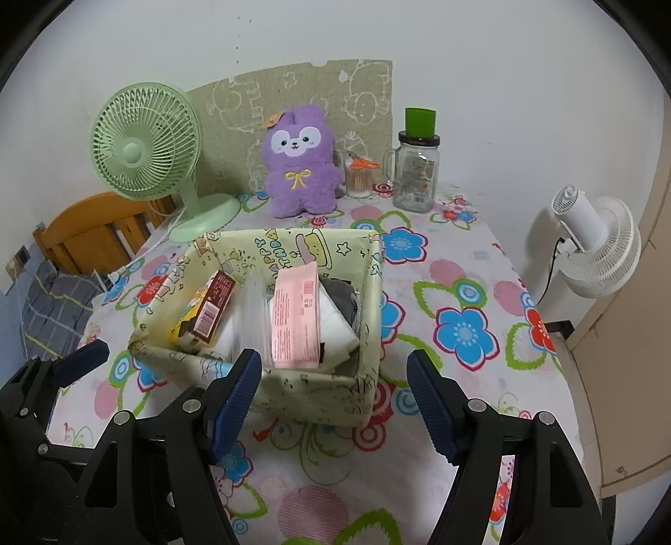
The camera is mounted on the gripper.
- Give an estimate of the distance between the grey cloth near (340, 294) and the pale yellow cartoon-print fabric basket near (310, 384). [metres] Round it. Just the number.
= 0.11
- What's the camera's distance to the pink pack near (296, 319)? [metres] Round it. Just the number.
= 0.20
- The purple plush near (300, 164) is how far from the camera? [metres] Round it. Just the number.
= 0.40
- Check whether the distance from the camera to the spot at pixel (317, 499) is below 0.35 m.
= yes
- I'd like the distance from the camera to the grey cloth near (340, 294). [metres] Round it. Just the number.
= 0.23
